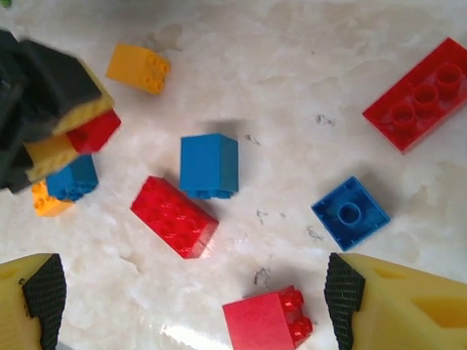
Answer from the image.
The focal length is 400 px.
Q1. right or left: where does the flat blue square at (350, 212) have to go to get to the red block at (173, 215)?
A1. left

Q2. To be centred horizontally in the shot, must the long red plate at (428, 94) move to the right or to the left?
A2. left

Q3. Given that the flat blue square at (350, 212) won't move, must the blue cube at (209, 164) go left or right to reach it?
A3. right

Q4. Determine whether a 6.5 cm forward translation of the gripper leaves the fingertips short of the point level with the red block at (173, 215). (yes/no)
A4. yes

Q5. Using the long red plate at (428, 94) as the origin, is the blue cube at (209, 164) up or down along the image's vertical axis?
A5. down

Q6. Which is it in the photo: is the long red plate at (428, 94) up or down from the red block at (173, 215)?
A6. up

